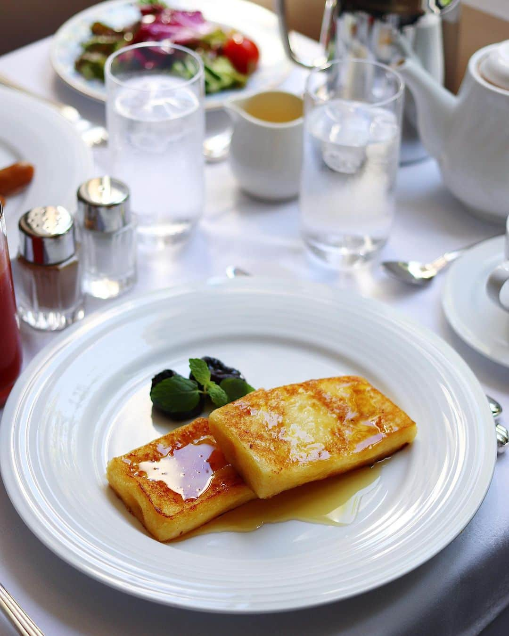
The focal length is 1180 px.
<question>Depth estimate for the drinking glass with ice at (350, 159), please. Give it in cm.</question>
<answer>73.6 cm.</answer>
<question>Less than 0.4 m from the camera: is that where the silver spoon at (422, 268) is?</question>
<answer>No.</answer>
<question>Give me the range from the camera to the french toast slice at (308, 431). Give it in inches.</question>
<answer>24.2 in.</answer>
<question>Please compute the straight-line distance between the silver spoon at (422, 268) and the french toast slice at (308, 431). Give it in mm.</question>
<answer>201 mm.</answer>
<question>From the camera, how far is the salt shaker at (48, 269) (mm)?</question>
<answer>694 mm.</answer>
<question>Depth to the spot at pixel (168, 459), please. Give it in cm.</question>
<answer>61.2 cm.</answer>
